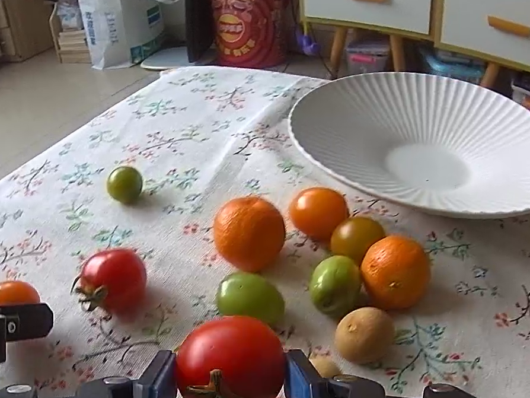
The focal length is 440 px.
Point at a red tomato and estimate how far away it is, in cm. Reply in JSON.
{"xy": [229, 366], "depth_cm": 12.3}
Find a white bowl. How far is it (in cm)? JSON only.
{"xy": [499, 186], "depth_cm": 26.1}
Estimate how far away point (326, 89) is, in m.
0.346
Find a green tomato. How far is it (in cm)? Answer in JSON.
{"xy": [123, 184], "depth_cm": 31.1}
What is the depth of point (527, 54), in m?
0.856
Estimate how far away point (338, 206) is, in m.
0.257
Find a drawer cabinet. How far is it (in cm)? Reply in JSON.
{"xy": [435, 3], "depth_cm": 90.9}
